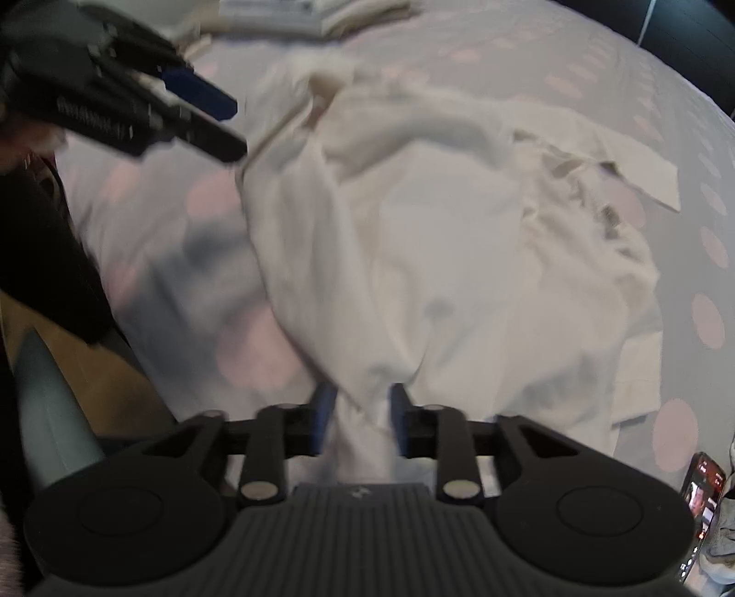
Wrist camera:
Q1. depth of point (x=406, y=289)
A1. 18.3 centimeters

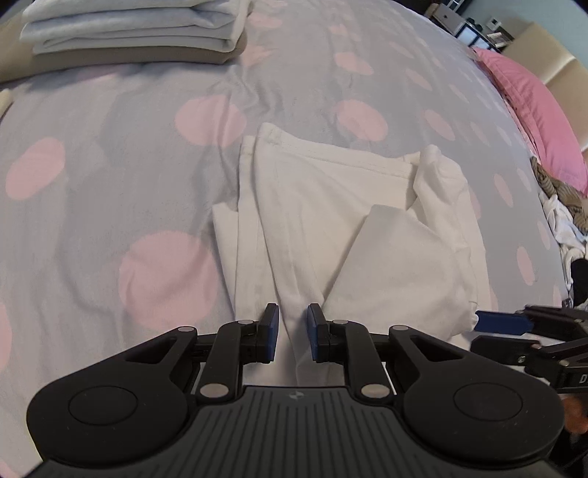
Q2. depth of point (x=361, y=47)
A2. 40.7 centimeters

